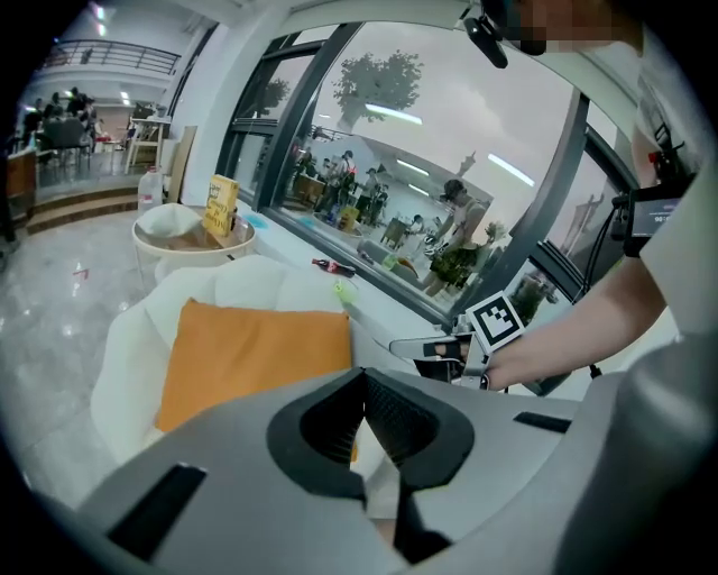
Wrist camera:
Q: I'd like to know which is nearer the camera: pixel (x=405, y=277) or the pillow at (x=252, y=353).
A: pillow at (x=252, y=353)
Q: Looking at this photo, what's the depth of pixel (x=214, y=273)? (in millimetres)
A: 471
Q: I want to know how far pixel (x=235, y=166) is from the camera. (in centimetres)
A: 134.9
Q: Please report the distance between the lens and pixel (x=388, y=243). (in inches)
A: 42.1
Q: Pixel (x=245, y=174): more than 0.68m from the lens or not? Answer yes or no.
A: Yes
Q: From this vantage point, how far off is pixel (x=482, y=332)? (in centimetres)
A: 18.4
